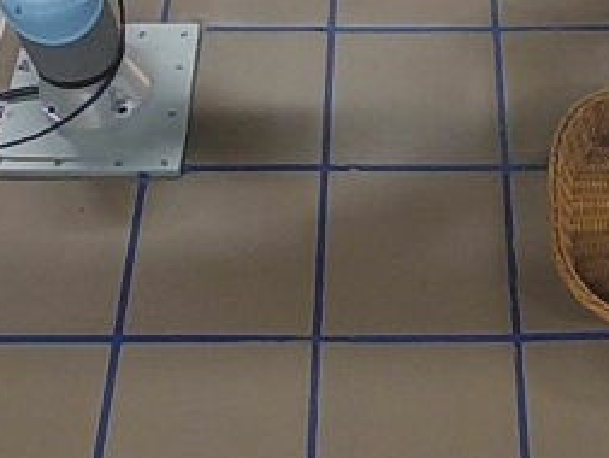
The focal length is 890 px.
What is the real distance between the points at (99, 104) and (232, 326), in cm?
35.0
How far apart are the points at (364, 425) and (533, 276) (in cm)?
27.6
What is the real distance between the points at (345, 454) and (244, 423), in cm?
12.1
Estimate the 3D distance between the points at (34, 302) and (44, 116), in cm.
26.0
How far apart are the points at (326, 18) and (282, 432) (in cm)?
61.5
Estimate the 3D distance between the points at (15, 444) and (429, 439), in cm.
46.7
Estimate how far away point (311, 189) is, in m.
1.16
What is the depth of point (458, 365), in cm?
104.6
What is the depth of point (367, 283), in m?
1.10
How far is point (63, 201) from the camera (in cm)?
115.4
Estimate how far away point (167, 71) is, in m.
1.24
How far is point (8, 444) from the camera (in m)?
1.00
